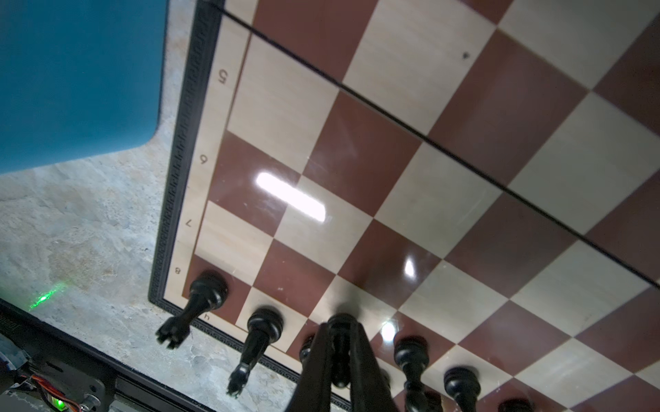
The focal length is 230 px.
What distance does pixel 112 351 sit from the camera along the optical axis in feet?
0.624

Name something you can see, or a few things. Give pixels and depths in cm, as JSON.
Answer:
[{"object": "board", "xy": [393, 160], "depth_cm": 8.0}]

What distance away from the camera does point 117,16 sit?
74mm

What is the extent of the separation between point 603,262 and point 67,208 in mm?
260

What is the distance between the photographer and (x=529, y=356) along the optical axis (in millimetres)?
101

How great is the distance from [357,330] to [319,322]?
31mm

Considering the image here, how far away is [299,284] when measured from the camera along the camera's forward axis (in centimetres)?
10.7

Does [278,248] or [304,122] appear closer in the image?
[304,122]

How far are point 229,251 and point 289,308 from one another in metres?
0.039

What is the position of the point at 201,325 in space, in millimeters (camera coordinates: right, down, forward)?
(-78, 65, 131)

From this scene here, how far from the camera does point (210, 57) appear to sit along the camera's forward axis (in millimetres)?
77

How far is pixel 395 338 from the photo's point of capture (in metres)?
0.110

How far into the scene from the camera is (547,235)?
80 mm

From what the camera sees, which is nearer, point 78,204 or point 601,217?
point 601,217

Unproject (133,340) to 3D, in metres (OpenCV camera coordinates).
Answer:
(-0.159, 0.100, 0.179)

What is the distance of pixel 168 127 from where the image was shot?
0.108 meters

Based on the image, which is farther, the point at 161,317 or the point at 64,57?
the point at 161,317

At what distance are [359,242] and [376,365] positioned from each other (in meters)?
0.039
